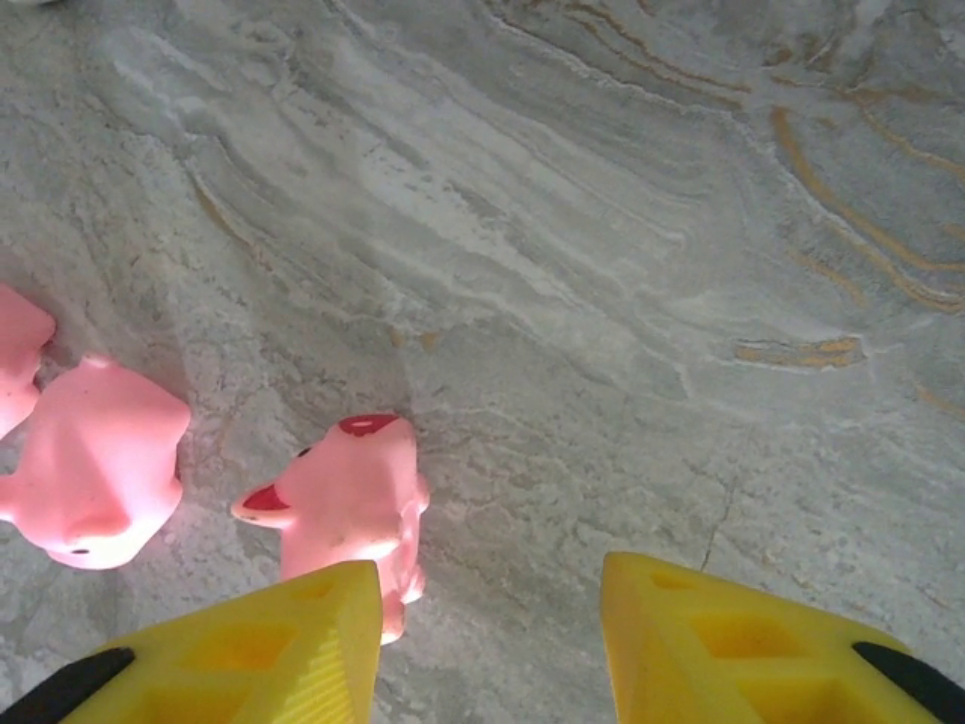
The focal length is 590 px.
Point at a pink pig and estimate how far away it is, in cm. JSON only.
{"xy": [27, 328], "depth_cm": 14.2}
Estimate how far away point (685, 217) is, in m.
0.123
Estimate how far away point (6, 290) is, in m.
0.140
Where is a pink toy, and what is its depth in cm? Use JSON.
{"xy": [350, 498], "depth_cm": 11.2}
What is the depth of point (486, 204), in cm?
13.1
